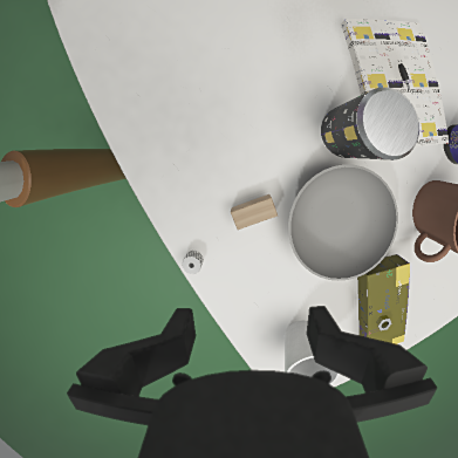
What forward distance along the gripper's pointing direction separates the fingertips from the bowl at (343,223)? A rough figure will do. 23 centimeters
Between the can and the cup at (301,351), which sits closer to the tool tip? the can
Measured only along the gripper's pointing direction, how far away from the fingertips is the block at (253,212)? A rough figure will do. 21 centimeters
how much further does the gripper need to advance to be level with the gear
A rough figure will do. 21 centimeters
